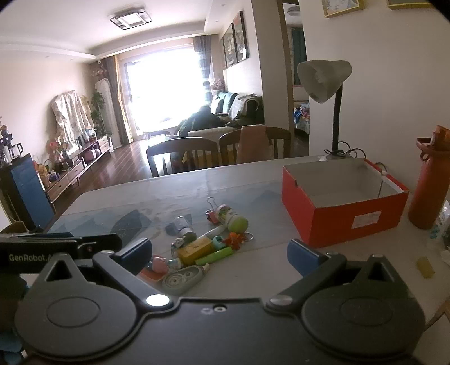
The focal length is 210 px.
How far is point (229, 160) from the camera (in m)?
1.232
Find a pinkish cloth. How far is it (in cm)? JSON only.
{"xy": [253, 148], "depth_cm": 118.7}
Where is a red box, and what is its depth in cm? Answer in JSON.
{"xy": [364, 208], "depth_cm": 33.3}
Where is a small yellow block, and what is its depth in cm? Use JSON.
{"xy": [199, 248], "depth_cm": 39.2}
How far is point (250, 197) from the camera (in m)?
0.586
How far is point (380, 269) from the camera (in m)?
0.068
